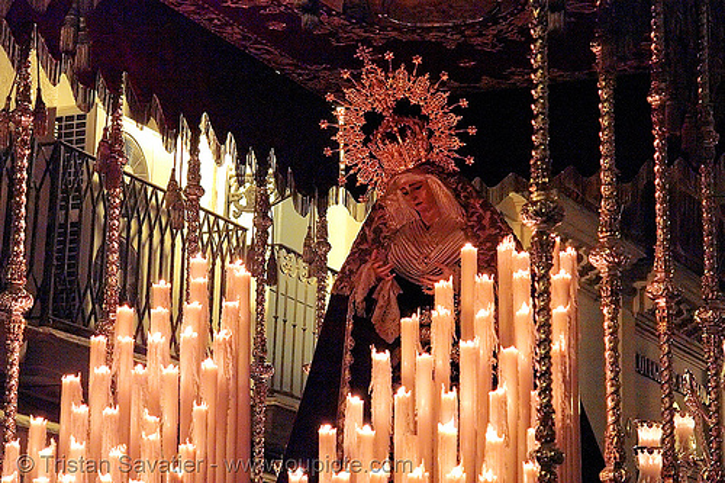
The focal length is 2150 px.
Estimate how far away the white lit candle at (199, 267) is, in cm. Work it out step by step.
Edges: (199, 253), (199, 278)
Real size ≈ 7.3 cm
Apparent size = 278 - 253 = 25 px
Distance = focal length · real size / apparent size = 2150 · 7.3 / 25 = 627.8 cm
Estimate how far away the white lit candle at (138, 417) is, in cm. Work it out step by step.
Edges: (141, 364), (134, 459)
Real size ≈ 28.9 cm
Apparent size = √((141 - 134)² + (459 - 364)²) = 95 px
Distance = focal length · real size / apparent size = 2150 · 28.9 / 95 = 654.1 cm
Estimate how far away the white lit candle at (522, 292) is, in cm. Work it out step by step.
Edges: (514, 272), (514, 315)
Real size ≈ 13.6 cm
Apparent size = 315 - 272 = 43 px
Distance = focal length · real size / apparent size = 2150 · 13.6 / 43 = 680.0 cm
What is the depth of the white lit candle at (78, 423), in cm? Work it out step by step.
Edges: (80, 404), (79, 442)
Real size ≈ 11.5 cm
Apparent size = √((80 - 79)² + (442 - 404)²) = 38 px
Distance = focal length · real size / apparent size = 2150 · 11.5 / 38 = 650.7 cm
